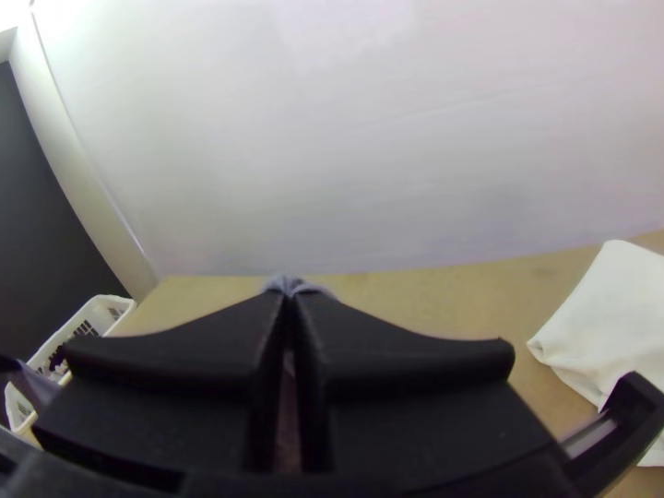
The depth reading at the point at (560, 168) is 16 inches.
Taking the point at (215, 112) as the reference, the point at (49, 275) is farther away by 21 inches.
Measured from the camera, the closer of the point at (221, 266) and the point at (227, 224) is the point at (227, 224).
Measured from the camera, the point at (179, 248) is 38 inches away.
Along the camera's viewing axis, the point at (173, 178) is 30 inches out.
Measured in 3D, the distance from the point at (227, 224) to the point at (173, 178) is 8 inches.
